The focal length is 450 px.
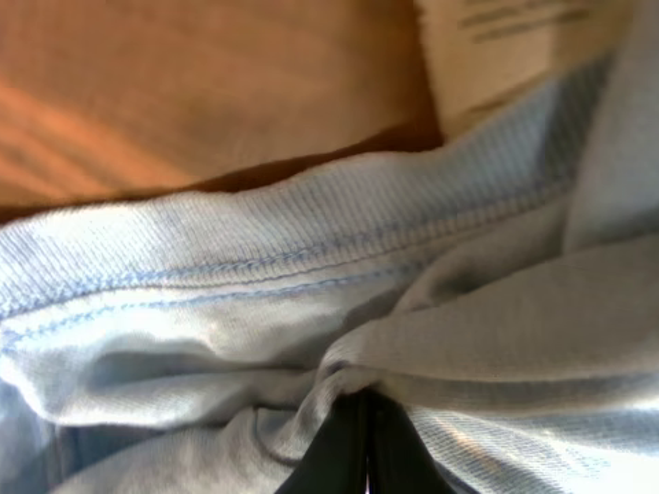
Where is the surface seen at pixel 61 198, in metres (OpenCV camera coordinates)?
(-0.055, -0.010, 0.097)

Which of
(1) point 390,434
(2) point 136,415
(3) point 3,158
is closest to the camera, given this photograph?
(1) point 390,434

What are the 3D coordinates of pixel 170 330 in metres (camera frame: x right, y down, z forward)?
(-0.037, 0.020, 0.109)

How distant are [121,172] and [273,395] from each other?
61 millimetres

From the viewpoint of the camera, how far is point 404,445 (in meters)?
0.07

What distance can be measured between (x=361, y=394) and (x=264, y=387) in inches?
1.32

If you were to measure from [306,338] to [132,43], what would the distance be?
67mm

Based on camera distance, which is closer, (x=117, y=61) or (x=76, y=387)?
(x=117, y=61)

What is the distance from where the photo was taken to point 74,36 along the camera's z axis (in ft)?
0.25

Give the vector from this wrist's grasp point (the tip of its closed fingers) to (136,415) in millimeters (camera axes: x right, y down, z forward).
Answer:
(-58, 10, 26)

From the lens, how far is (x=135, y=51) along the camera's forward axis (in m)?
0.07

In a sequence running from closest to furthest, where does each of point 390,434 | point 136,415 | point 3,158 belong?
point 390,434, point 3,158, point 136,415

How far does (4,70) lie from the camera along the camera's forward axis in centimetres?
8.2

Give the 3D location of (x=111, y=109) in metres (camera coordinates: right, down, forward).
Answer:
(-0.038, -0.024, 0.081)

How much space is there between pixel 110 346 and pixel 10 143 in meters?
0.05

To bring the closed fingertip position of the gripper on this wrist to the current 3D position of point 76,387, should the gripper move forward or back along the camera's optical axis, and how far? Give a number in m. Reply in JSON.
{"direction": "forward", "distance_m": 0.028}

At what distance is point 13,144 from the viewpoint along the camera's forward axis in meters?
0.09

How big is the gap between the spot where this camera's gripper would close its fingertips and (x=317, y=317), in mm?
22

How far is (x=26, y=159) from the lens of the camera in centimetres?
9.3

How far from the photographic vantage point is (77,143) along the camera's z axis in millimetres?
87

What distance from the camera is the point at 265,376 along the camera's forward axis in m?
0.11

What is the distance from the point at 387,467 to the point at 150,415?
0.267 feet

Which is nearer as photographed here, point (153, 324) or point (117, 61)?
point (117, 61)

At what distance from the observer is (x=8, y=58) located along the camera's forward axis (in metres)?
0.08

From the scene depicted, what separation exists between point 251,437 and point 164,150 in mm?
72

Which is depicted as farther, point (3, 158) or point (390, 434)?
point (3, 158)
